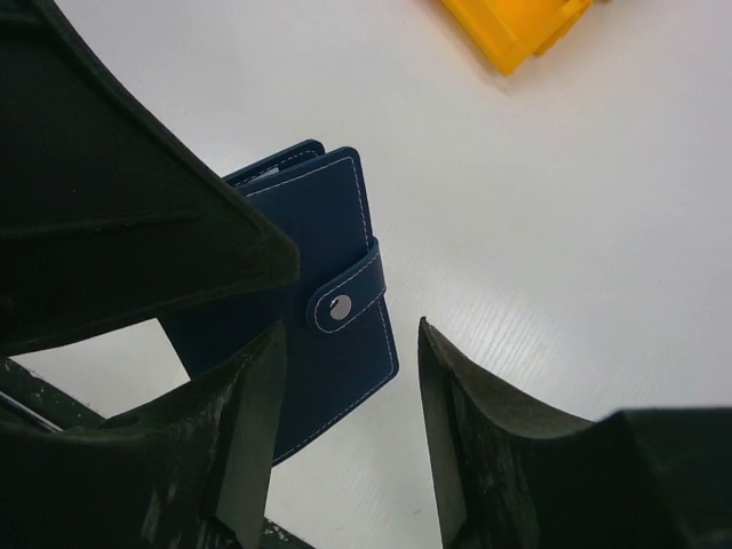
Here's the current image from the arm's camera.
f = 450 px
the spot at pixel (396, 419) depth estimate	38.6 cm
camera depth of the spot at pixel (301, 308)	15.6 cm
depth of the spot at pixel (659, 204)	41.2 cm
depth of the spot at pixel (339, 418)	18.2 cm
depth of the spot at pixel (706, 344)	40.3 cm
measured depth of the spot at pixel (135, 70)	40.2 cm
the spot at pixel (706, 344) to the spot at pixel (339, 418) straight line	38.8 cm
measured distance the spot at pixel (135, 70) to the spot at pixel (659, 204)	49.6 cm
